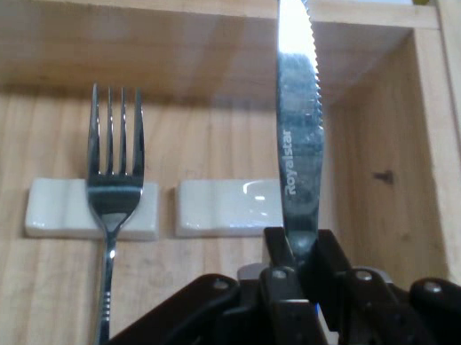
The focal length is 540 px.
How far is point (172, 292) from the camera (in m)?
0.31
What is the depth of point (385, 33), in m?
0.29
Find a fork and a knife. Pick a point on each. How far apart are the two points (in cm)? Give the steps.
Fork: at (114, 192), depth ≈ 30.7 cm
Knife: at (299, 107), depth ≈ 17.8 cm
Offset across the image ≈ 8.9 cm
Depth offset = 30.7 − 17.8 = 12.9 cm
Distance = √(offset across the image² + depth offset²) = √(8.9² + 12.9²) = 15.7 cm
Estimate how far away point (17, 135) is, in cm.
34.0
